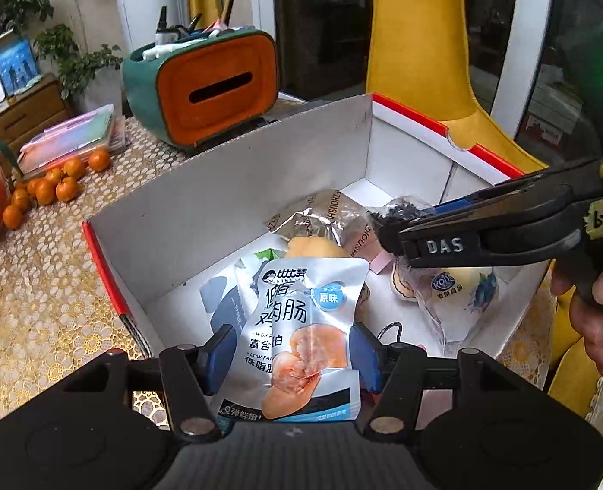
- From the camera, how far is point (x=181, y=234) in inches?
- 9.6 in
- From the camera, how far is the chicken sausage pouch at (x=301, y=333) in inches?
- 6.0 in
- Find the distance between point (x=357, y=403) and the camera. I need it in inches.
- 5.0 in
